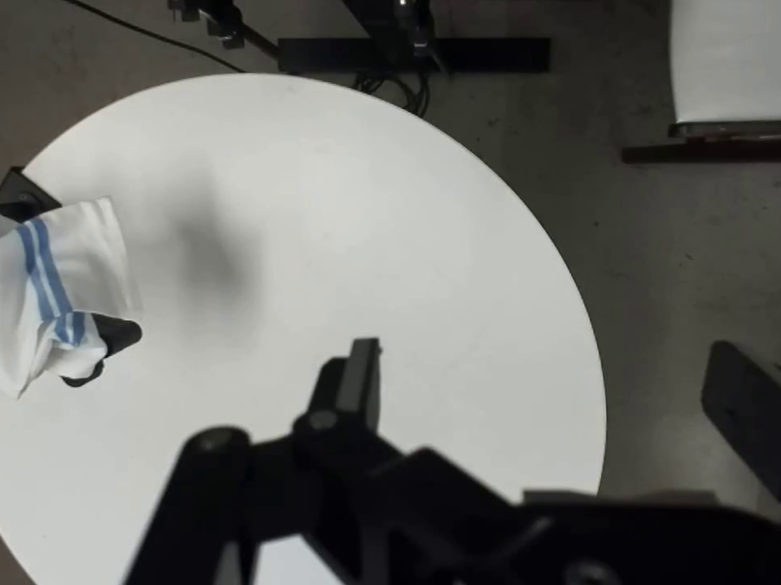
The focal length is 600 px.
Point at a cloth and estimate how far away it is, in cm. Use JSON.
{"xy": [13, 281], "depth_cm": 53.6}
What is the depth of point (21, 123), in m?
1.596
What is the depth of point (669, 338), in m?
1.429
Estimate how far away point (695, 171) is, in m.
1.355
